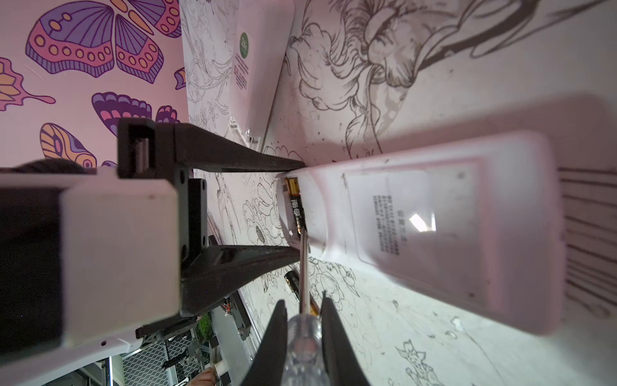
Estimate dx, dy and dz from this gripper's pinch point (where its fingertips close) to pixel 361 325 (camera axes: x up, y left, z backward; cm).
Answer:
(-3.6, -4.0, -5.1)

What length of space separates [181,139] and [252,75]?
7.7cm

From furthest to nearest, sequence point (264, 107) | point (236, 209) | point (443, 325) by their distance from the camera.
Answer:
point (236, 209) > point (264, 107) > point (443, 325)

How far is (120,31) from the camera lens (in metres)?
0.371

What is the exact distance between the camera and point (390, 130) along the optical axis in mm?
102

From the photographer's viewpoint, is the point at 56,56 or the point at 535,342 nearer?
the point at 535,342

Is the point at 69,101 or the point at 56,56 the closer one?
the point at 56,56

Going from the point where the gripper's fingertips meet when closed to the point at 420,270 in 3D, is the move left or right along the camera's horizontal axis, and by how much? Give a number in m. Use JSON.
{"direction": "right", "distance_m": 0.046}

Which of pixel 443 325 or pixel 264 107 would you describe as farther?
pixel 264 107

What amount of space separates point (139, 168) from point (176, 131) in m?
0.026

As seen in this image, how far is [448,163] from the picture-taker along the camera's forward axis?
0.069m

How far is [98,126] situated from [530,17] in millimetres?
601

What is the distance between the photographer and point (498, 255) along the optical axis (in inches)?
2.44

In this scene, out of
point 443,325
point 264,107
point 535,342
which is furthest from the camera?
point 264,107

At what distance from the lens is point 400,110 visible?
0.315 ft

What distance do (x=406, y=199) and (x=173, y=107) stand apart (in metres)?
0.549

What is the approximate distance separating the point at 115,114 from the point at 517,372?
2.005 ft

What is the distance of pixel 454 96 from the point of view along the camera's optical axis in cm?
7.9

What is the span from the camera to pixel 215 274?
12.2cm

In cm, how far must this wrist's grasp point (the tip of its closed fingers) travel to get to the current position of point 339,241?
4.1

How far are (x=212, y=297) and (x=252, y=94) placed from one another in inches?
5.31

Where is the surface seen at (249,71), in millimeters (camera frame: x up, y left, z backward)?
(82, 40, -163)

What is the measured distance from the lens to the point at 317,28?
12.5cm

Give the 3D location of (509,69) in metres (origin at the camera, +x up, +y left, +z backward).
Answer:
(0.034, -0.063, -0.067)

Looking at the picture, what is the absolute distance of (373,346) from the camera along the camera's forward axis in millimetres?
140

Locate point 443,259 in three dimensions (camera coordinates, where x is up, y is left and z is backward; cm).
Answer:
(-2.3, -4.9, -7.6)

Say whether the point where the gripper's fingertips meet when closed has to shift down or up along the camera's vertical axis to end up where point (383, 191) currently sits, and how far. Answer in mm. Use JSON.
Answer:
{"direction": "up", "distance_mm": 49}
